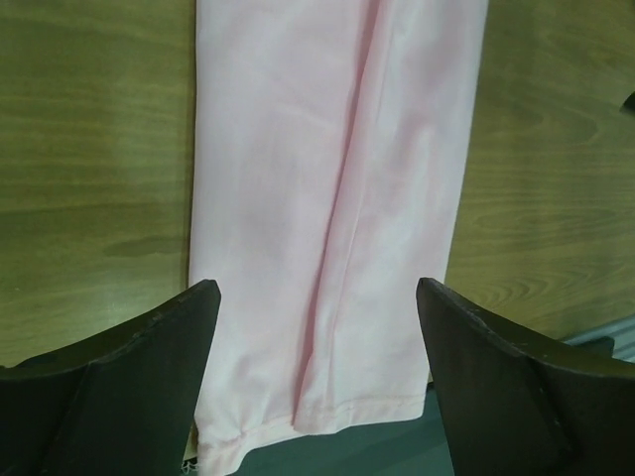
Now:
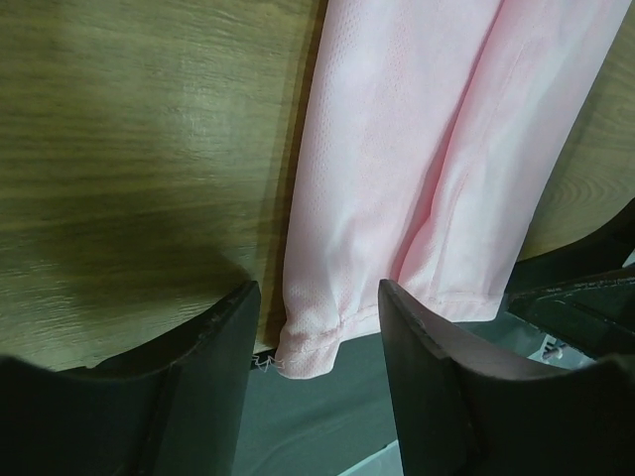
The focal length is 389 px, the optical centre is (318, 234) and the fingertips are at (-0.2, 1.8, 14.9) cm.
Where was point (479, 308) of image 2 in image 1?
[397, 410]
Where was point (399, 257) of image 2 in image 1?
[300, 376]
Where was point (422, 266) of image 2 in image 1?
[312, 384]
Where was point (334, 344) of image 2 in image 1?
[236, 450]
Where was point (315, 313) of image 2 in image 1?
[214, 428]
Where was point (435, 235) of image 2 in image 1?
[316, 361]
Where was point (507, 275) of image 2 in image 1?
[424, 376]
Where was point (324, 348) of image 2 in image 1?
[226, 454]
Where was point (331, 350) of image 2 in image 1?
[234, 455]
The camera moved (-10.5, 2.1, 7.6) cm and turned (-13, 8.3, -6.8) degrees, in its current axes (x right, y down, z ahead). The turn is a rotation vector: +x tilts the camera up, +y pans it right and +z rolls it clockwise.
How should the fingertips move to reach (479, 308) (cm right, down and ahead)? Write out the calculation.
In image 1: (397, 410)
Lens distortion: small
With the camera's turn undone = (397, 410) rotated by (13, -8.3, 6.8) degrees = (321, 314)
Disparity in x = 321 - 479 = -158 px
Pixels from centre = 321 - 318 = 3 px
Depth = (focal length * move right - pixels from centre * move ahead) / disparity = (389 * (-10.5) - 3 * 7.6) / (-158) = (-4084.5 - 22.8) / (-158) = -4107.3 / (-158) = 26.0 cm
Right of the camera = (x - centre x) * depth / focal length = (479 - 318) * 26.0 / 389 = 10.8 cm
Down from the camera = (y - centre y) * depth / focal length = (308 - 234) * 26.0 / 389 = 4.9 cm
Offset = (right, down, depth) - fingertips = (10.8, 4.9, 26.0) - (-0.2, 1.8, 14.9) = (11.0, 3.1, 11.1) cm
Between the fingers? no
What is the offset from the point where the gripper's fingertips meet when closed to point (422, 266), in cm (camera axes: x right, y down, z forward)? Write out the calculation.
In image 1: (312, 384)
Lens distortion: small
With the camera's turn undone = (312, 384) rotated by (13, -8.3, 6.8) degrees = (245, 286)
Disparity in x = 245 - 422 = -177 px
Pixels from centre = 245 - 318 = -73 px
Depth = (focal length * move right - pixels from centre * move ahead) / disparity = (389 * (-10.5) - (-73) * 7.6) / (-177) = (-4084.5 - (-554.8)) / (-177) = -3529.7 / (-177) = 19.9 cm
Right of the camera = (x - centre x) * depth / focal length = (422 - 318) * 19.9 / 389 = 5.3 cm
Down from the camera = (y - centre y) * depth / focal length = (266 - 234) * 19.9 / 389 = 1.6 cm
Offset = (right, down, depth) - fingertips = (5.3, 1.6, 19.9) - (-0.2, 1.8, 14.9) = (5.5, -0.2, 5.0) cm
Between the fingers? no
